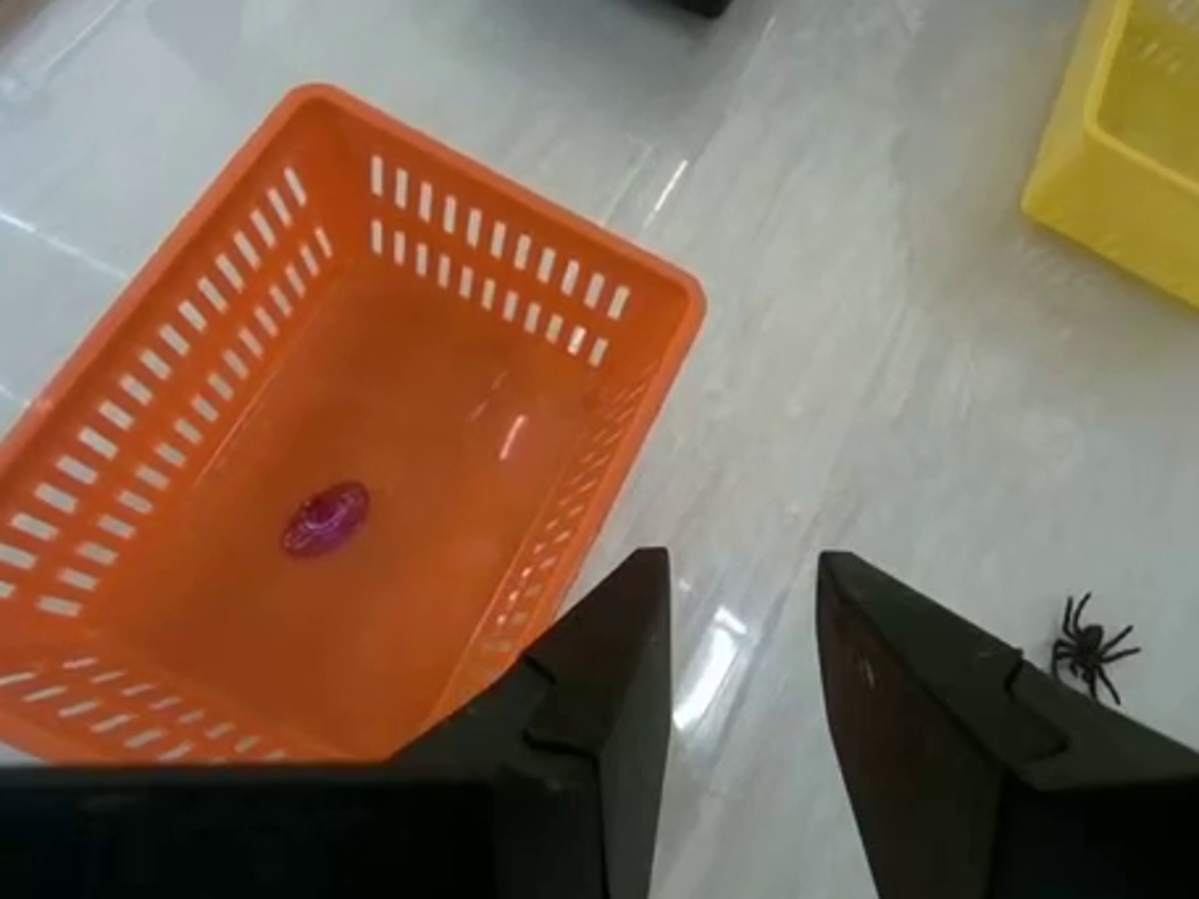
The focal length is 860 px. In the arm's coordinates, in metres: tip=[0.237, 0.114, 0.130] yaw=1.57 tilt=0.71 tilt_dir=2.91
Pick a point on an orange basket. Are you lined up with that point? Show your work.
Orange basket: pixel (295, 484)
Spot straight below the gripper: (616, 669)
Error right in the picture ≈ -0.088 m
Error up in the picture ≈ 0.047 m
Picture right, in the arm's axes = (cos(yaw), sin(yaw)) = (cos(1.57), sin(1.57)) = (0.001, 1.000)
Picture up, in the arm's axes = (-sin(yaw), cos(yaw)) = (-1.000, 0.001)
Move = error right × picture right + error up × picture up = -0.088 × (0.001, 1.000) + 0.047 × (-1.000, 0.001) = (-0.047, -0.088) m
Target = tip + move = (0.237, 0.114) + (-0.047, -0.088) = (0.190, 0.026) m
Length of the move = √((-0.047)² + (-0.088)²) = 0.100 m
Lined up (within 0.02 m)? 0.100 ≥ 0.02, so no
